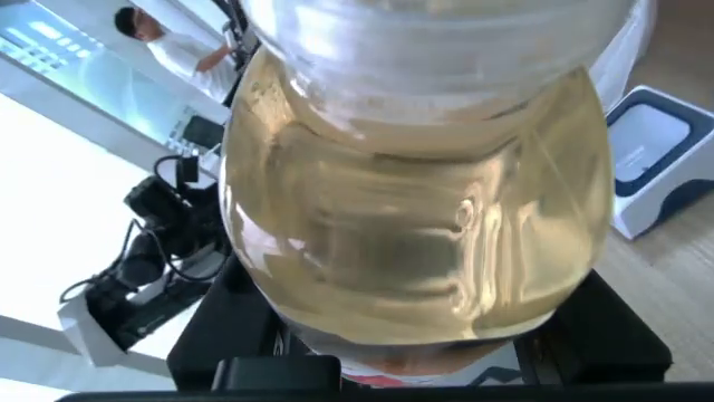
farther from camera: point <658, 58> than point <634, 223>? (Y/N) Y.
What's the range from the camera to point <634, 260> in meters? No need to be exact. 0.35 m.
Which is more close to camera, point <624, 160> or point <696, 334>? Point <696, 334>.
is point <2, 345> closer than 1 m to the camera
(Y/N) N.
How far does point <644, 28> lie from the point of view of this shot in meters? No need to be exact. 0.39 m.
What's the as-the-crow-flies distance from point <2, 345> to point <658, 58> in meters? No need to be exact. 1.93 m.
